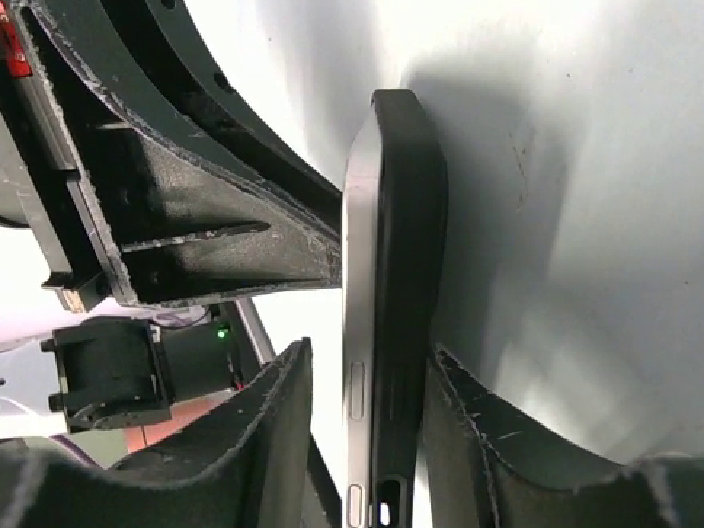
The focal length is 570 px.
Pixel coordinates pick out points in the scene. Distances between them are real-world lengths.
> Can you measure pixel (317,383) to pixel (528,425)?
24.7 cm
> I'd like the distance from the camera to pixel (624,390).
11.3 cm
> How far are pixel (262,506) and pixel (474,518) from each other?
2.8 cm
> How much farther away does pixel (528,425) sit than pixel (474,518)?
2.4 cm
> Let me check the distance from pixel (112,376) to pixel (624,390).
41.5 cm
